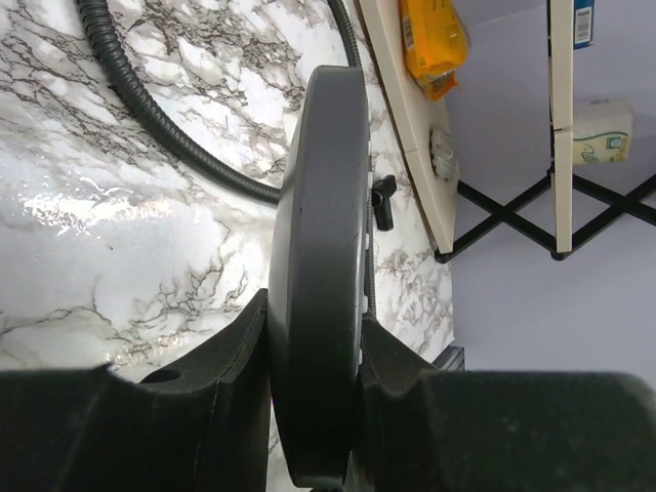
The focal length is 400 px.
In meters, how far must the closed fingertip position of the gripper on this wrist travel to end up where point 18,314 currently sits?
0.137

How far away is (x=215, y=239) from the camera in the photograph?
28.4 cm

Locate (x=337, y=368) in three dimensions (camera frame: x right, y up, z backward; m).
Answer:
(0.001, -0.024, -0.081)

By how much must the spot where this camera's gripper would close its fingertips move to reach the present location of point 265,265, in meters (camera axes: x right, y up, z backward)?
(-0.047, 0.006, -0.183)

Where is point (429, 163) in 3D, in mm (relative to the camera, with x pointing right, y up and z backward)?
(169, 149, -683)

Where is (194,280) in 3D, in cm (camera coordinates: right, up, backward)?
(-9.1, -2.0, -26.6)

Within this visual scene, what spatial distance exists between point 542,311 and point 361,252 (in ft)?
3.045

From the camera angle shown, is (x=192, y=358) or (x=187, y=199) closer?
(x=192, y=358)

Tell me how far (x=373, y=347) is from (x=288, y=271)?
0.029 metres

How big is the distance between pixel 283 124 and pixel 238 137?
65 millimetres

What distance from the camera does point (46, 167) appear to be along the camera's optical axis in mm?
189

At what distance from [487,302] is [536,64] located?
0.527 metres

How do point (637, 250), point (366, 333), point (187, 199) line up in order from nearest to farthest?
point (366, 333) < point (187, 199) < point (637, 250)

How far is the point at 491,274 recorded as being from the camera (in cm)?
92.1

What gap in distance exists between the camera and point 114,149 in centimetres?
21.9

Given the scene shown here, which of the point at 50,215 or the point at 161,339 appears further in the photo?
the point at 161,339

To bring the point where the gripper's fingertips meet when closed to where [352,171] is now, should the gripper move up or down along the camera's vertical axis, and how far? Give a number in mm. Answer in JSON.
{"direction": "up", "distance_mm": 35}

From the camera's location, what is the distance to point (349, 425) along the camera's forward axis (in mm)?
84

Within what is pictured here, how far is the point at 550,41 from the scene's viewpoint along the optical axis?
0.457 m

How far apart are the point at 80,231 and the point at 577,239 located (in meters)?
0.744

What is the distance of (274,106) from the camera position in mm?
347

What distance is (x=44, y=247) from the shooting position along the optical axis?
0.616 ft

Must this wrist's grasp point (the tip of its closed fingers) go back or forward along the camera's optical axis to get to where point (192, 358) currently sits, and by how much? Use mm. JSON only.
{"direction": "back", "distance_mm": 63}

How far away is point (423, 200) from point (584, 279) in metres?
0.430

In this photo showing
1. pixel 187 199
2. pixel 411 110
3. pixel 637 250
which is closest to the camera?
pixel 187 199

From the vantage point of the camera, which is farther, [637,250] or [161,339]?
[637,250]

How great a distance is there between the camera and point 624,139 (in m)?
0.610
